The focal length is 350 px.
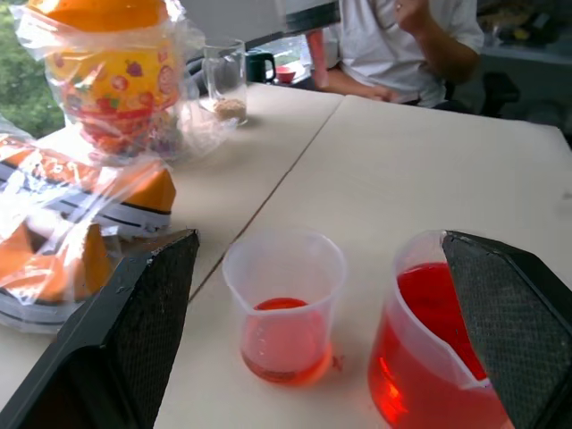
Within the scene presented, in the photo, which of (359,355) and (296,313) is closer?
(296,313)

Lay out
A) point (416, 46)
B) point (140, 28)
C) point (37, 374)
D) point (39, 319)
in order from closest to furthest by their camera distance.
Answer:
point (37, 374)
point (39, 319)
point (140, 28)
point (416, 46)

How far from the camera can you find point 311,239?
24.3cm

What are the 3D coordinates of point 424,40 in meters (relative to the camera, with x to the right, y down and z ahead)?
(0.349, -0.442, 0.882)

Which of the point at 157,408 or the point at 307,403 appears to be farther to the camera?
the point at 307,403

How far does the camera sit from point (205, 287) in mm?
310

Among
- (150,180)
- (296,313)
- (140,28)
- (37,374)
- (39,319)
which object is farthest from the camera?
(140,28)

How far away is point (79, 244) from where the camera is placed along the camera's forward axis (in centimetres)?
25.3

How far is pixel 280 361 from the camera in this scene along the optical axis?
23.3cm

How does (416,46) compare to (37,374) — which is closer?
(37,374)

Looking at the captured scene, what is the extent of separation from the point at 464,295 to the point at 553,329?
0.026 m

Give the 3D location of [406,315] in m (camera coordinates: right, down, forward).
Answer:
(0.058, 0.048, 0.170)

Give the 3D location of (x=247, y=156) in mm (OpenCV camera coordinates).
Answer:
(-55, -84, 500)

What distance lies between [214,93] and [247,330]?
44.8cm

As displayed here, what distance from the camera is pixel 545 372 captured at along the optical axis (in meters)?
0.063

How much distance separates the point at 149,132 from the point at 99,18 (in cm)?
13.0

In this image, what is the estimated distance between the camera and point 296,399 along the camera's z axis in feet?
0.777

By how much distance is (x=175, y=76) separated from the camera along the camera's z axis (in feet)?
1.489

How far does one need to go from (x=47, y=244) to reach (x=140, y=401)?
271mm

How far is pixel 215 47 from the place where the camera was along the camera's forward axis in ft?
1.773

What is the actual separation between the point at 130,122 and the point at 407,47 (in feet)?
2.615

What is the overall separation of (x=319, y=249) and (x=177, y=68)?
1.121 feet

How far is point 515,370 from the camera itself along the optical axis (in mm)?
70
